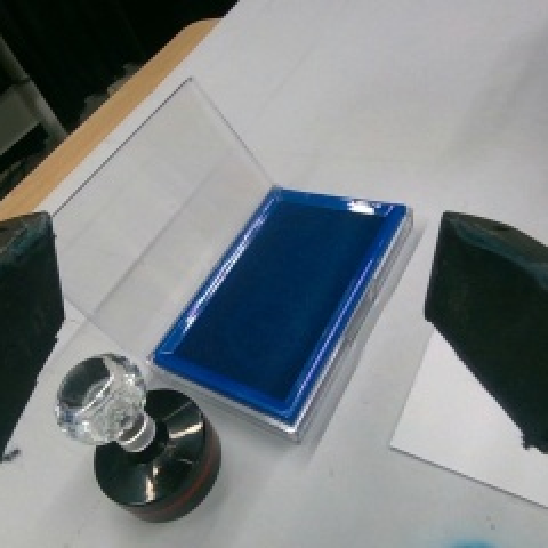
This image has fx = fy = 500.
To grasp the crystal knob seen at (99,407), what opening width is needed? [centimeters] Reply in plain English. The true width of the crystal knob seen at (99,407) is 3 centimeters.
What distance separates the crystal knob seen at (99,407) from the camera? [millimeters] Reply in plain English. Seen from the camera, the crystal knob seen at (99,407) lies at a depth of 170 millimeters.
